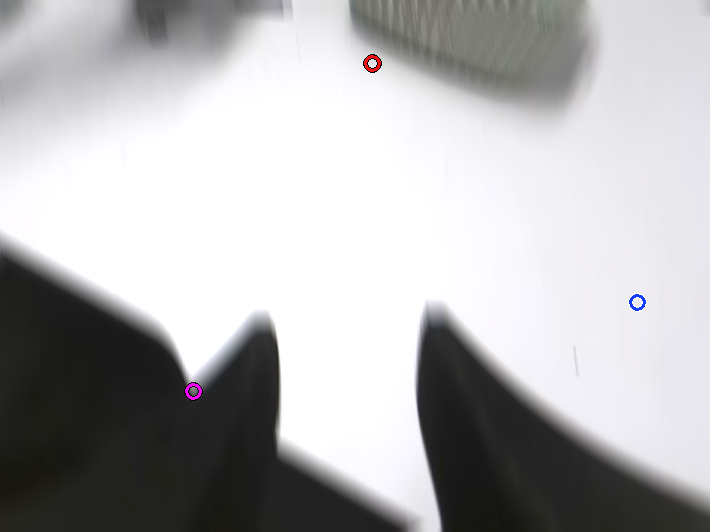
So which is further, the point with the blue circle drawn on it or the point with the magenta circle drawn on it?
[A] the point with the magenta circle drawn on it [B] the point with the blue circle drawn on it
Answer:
[B] the point with the blue circle drawn on it
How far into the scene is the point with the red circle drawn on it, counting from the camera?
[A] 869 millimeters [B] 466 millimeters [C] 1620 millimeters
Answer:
[B] 466 millimeters
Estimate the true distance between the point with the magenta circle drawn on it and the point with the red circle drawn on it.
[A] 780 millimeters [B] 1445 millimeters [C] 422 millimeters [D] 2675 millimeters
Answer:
[C] 422 millimeters
